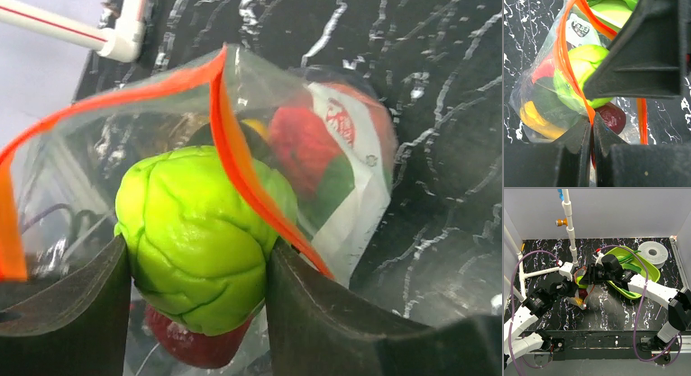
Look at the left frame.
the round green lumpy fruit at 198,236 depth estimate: 12.0 centimeters.
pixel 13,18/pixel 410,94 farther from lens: Pixel 13,18.
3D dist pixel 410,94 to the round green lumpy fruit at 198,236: 23.1 centimeters.
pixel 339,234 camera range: 18.2 centimeters.
